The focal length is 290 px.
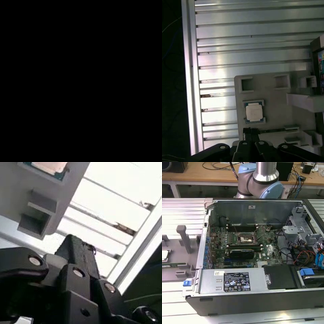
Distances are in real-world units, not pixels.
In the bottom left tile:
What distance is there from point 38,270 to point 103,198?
27.1 centimetres

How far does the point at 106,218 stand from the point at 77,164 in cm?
7.9

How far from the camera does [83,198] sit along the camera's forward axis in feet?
1.20

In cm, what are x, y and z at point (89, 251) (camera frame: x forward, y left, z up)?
(16.2, -0.5, -0.5)

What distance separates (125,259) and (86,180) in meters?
0.12

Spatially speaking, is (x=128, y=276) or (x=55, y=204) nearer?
(x=55, y=204)

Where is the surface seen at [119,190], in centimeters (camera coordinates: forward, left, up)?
(36.3, -4.6, 6.3)

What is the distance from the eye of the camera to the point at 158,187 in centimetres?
36.3

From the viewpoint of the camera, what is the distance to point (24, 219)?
0.35m

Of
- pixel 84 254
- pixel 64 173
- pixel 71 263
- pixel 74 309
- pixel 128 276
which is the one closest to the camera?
pixel 74 309

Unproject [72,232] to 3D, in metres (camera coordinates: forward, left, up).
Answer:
(0.385, 0.012, 0.013)

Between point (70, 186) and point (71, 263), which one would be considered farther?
point (70, 186)

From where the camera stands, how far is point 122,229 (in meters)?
0.39

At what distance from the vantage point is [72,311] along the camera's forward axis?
8.8 centimetres

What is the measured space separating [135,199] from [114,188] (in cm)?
3.1

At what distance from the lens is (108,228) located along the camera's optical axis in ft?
1.26

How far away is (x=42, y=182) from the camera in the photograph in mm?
348

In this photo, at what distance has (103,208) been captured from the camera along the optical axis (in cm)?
37.2

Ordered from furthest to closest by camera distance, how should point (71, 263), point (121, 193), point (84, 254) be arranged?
1. point (121, 193)
2. point (84, 254)
3. point (71, 263)

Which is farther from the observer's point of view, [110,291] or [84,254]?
[84,254]

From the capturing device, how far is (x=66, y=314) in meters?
0.09

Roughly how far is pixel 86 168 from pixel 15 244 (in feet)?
0.45

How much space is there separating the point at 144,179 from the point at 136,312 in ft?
0.87
